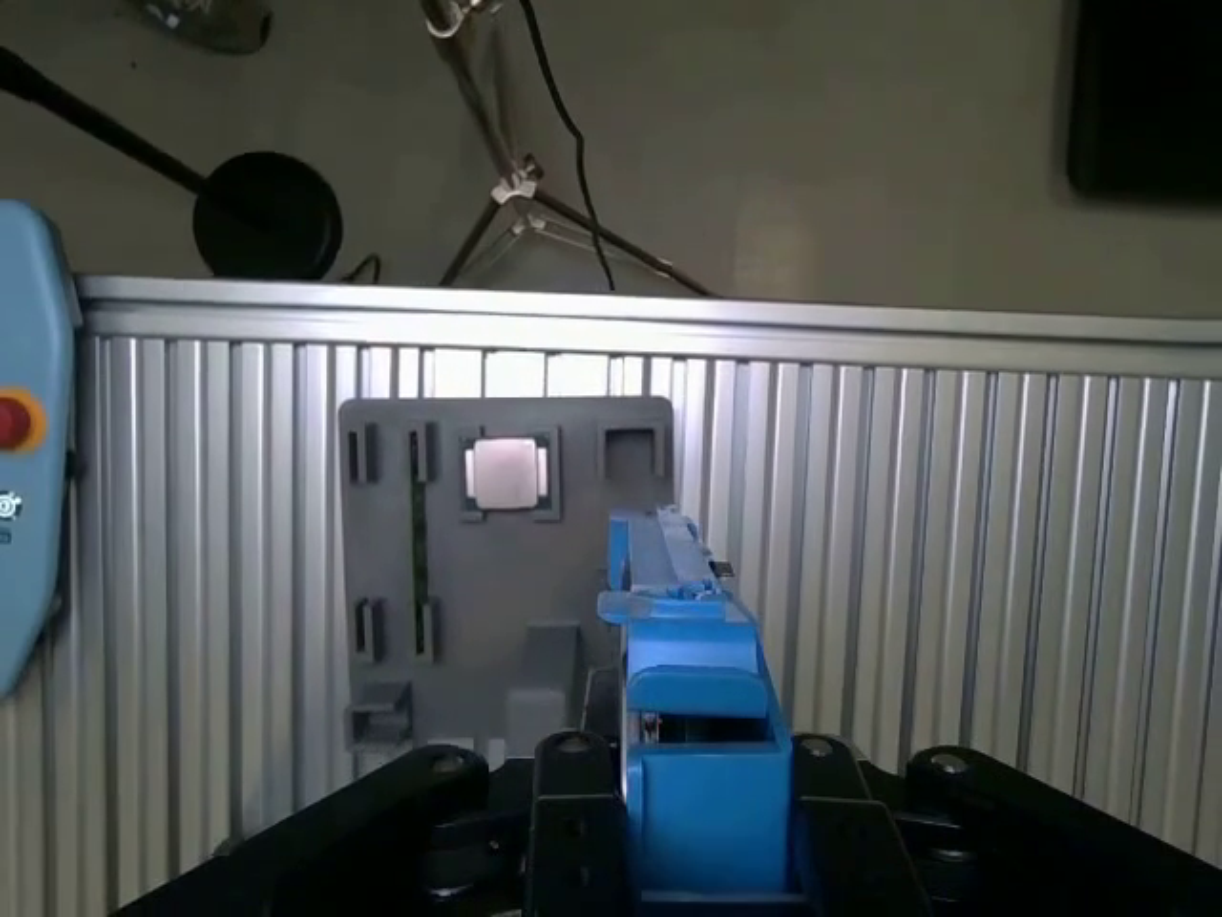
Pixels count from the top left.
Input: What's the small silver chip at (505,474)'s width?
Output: 5.1 cm, roughly.
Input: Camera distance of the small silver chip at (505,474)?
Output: Roughly 45.3 cm.
